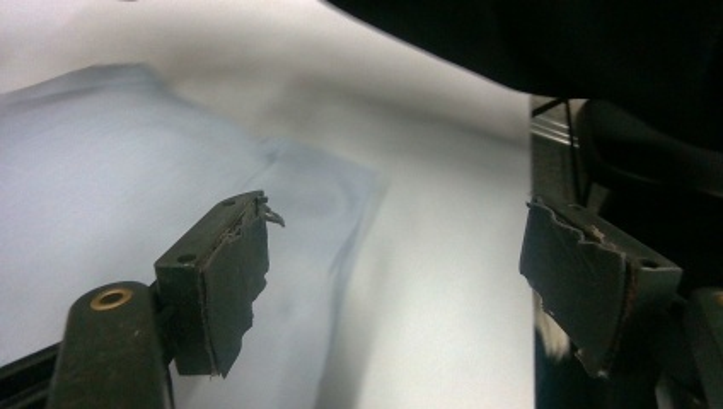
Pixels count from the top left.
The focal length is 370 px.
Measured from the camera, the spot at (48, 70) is 242 mm away.
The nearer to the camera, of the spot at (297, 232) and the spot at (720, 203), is the spot at (297, 232).
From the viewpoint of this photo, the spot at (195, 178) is 207 mm away.
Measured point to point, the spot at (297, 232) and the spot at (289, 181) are 34 mm apart.
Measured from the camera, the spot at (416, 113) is 268 mm away.
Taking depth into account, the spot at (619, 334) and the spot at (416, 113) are 219 mm apart.
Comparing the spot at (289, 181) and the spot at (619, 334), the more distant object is the spot at (289, 181).
